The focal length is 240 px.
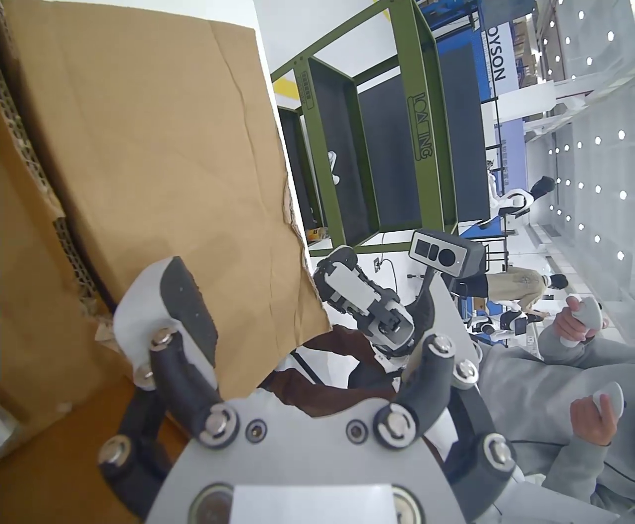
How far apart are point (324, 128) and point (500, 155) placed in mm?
4883

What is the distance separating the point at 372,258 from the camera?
212.2 centimetres

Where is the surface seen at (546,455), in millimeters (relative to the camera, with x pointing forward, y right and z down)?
(497, 570, 461)

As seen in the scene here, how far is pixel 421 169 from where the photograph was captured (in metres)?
0.63

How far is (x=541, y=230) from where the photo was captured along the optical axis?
4546 mm

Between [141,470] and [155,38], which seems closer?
[141,470]

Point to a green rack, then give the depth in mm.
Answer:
[431, 124], 588 mm

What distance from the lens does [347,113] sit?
3.265 feet

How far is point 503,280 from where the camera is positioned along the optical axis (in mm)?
2907

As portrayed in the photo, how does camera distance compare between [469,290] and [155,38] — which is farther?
[469,290]

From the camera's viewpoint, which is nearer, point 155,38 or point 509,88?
point 155,38

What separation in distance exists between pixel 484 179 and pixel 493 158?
4.16 meters

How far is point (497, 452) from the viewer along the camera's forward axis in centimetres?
6.1

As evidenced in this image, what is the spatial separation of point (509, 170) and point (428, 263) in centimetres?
569.2

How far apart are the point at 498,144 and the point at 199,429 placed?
18.347 ft

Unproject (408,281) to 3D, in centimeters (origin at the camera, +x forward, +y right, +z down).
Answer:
(281.8, 116.6, 20.3)

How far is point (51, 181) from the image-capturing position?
9.2 centimetres

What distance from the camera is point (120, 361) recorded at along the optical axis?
22.4 cm
